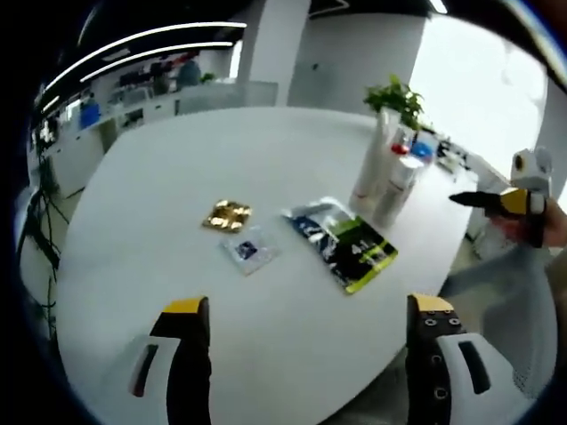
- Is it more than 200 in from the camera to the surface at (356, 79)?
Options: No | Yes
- No
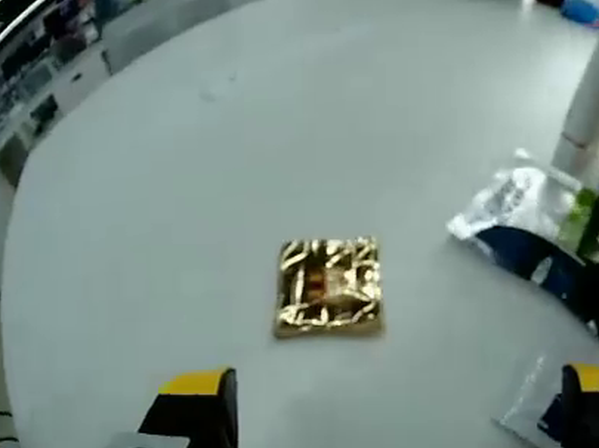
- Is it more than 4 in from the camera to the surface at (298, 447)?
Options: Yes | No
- Yes
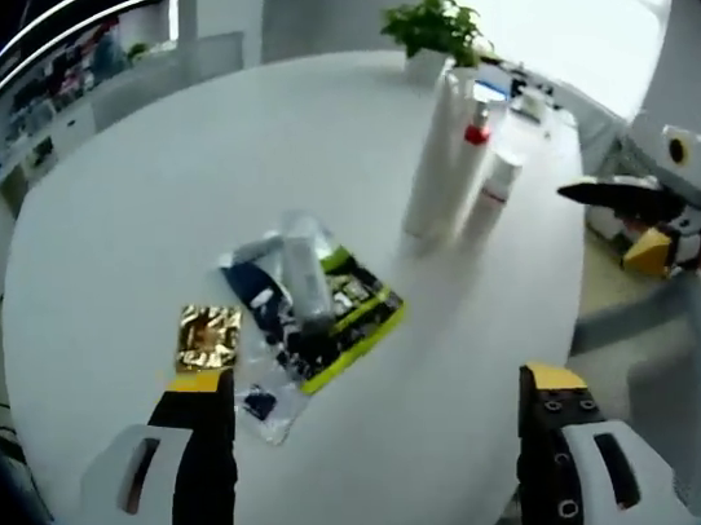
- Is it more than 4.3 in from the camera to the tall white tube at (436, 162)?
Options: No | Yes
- Yes
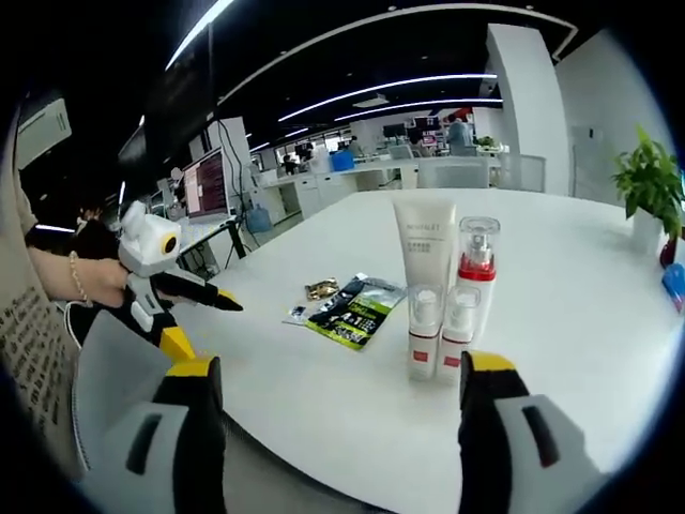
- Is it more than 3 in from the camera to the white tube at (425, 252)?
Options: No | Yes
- Yes
